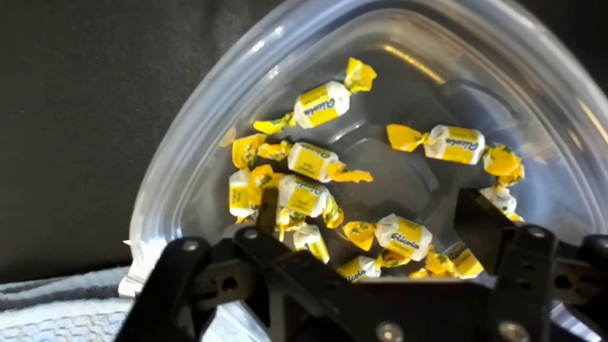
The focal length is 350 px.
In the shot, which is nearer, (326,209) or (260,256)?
(260,256)

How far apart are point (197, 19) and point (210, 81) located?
0.092 feet

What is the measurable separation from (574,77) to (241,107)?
14.8 cm

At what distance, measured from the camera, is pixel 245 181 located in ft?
0.561

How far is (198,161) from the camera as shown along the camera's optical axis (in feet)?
0.588

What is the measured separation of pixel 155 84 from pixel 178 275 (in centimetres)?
11.3

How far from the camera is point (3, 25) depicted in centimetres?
17.0

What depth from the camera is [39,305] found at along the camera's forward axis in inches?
8.07

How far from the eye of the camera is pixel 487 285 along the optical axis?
182 mm

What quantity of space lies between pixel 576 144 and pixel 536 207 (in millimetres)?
35

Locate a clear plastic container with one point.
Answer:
(155, 199)

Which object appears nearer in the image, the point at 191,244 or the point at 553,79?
the point at 191,244

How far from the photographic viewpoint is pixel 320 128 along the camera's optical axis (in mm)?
171

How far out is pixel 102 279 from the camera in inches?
8.26

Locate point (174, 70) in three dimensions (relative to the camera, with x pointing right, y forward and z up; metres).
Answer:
(-0.064, 0.170, 0.050)

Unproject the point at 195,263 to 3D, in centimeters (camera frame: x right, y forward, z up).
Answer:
(-3.2, 10.2, -2.7)

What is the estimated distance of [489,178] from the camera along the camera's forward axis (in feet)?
0.555

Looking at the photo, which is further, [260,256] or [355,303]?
[260,256]
